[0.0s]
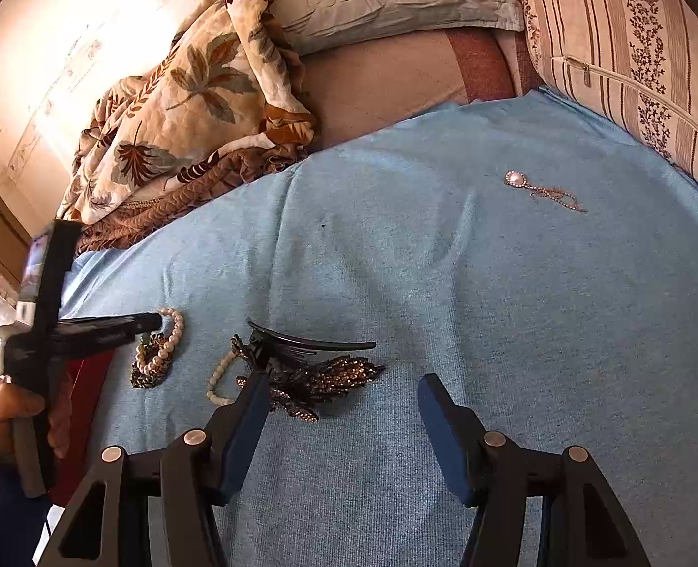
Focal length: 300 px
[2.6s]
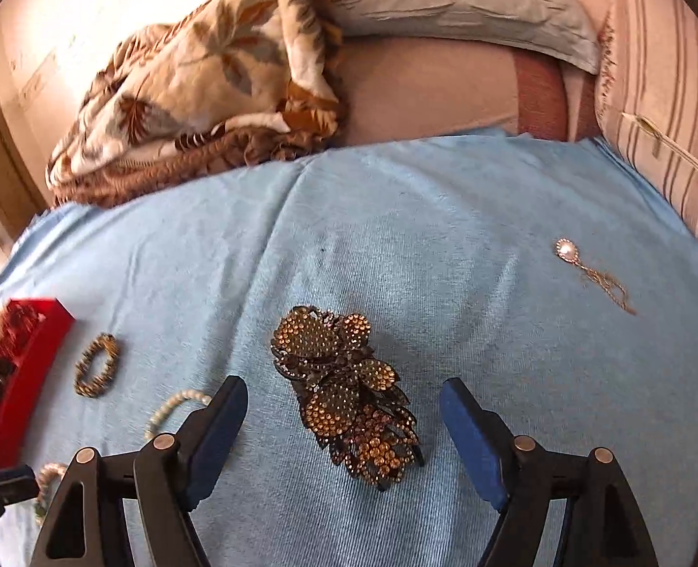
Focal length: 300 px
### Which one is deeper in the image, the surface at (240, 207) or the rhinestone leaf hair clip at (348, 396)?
The surface at (240, 207)

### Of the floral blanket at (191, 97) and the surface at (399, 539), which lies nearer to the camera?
The surface at (399, 539)

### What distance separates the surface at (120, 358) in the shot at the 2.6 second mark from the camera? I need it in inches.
7.4in

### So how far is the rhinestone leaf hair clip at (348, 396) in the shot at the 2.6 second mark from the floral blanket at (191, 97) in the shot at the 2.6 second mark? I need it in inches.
16.1in

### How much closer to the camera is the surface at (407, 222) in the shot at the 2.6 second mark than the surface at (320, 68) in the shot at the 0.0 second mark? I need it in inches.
5.6in

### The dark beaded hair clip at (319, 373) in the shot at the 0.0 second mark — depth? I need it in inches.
6.8in

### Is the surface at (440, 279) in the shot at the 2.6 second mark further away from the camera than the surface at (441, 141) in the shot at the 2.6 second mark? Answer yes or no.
No

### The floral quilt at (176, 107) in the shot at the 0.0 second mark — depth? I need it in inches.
13.6in

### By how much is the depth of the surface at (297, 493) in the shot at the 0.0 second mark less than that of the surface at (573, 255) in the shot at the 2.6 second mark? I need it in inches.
1.6in

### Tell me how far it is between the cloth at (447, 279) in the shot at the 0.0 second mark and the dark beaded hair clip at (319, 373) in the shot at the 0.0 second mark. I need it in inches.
4.1in

